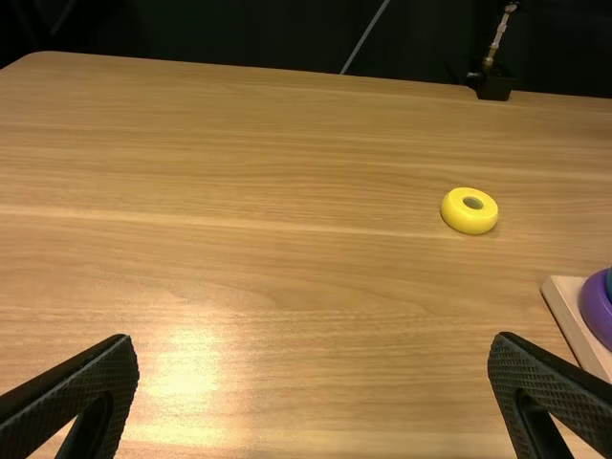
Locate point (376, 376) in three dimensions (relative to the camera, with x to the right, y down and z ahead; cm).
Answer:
(4.0, 8.9, 22.2)

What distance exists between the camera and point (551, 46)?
0.634 m

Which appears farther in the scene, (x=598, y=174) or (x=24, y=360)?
(x=598, y=174)

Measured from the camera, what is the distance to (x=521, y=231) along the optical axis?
33.2 centimetres

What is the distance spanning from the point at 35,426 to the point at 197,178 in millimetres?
312

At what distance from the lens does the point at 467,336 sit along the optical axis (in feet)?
0.812

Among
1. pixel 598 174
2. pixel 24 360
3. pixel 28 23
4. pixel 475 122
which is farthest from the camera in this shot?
pixel 28 23

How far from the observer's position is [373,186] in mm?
364

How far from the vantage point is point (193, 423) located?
19.5 centimetres

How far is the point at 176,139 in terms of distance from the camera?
40.0cm

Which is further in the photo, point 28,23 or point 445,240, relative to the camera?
point 28,23

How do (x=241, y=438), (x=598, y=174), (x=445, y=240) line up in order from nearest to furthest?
(x=241, y=438), (x=445, y=240), (x=598, y=174)

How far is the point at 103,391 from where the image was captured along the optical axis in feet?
0.221

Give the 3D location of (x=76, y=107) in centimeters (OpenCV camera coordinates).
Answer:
(-27.3, -14.1, 43.4)

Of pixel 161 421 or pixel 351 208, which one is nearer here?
pixel 161 421

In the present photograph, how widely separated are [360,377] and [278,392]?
0.049 metres

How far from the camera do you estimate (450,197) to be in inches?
12.98

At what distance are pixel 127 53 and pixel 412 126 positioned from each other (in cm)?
47.8

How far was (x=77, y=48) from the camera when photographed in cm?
60.2

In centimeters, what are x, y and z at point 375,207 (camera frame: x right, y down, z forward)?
(6.0, -1.8, 34.0)

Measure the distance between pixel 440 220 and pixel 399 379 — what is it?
162 millimetres

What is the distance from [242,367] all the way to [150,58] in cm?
52.4

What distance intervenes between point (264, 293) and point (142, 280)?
0.086 metres
